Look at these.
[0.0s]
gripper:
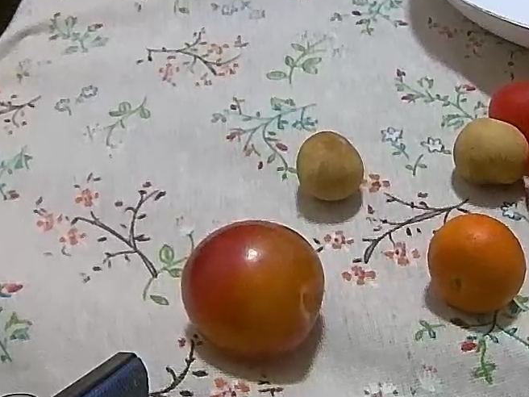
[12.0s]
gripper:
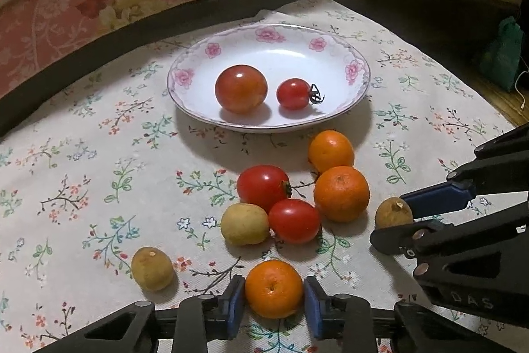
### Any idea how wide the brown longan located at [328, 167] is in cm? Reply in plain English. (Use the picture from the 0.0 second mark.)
The brown longan located at [328, 167] has a width of 2.5 cm.

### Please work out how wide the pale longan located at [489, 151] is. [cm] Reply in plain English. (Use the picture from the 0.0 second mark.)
The physical width of the pale longan located at [489, 151] comes out to 2.9 cm.

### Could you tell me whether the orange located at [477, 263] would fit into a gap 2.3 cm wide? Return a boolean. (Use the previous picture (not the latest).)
false

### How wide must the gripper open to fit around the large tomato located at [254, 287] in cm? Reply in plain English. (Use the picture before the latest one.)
The large tomato located at [254, 287] is roughly 4.2 cm across.

